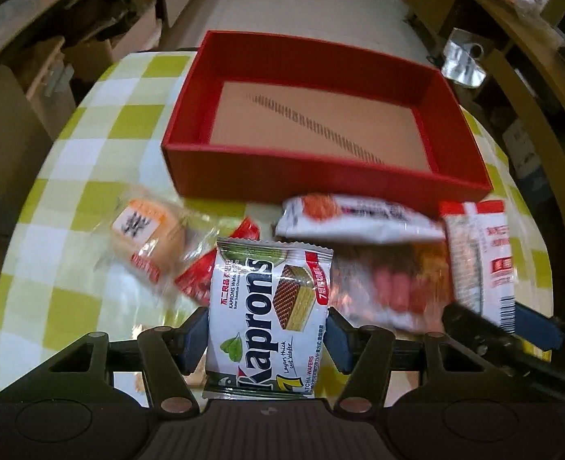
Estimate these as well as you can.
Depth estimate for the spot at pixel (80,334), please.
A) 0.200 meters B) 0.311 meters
A
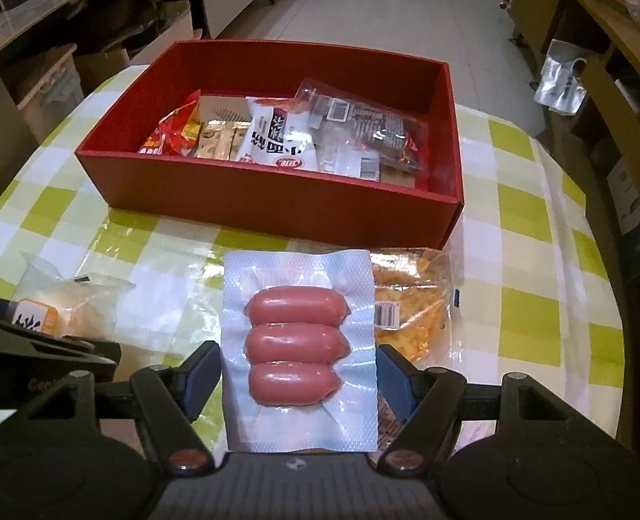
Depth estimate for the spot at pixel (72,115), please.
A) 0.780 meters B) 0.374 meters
B
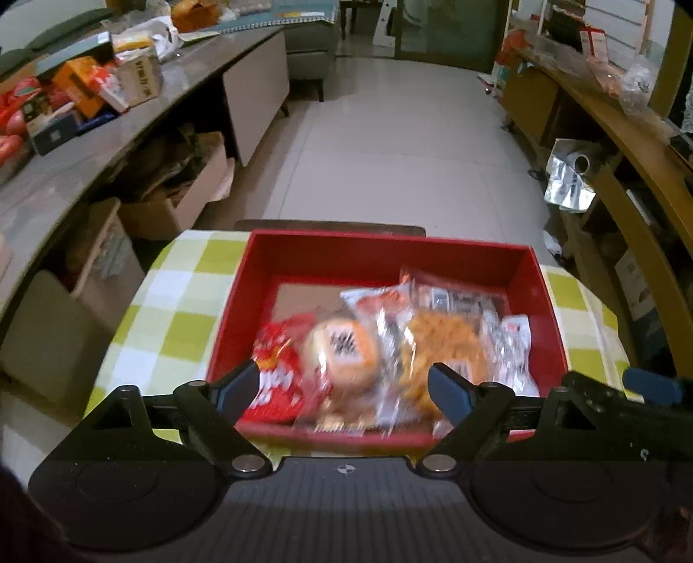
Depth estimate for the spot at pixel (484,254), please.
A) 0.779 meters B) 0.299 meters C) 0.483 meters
B
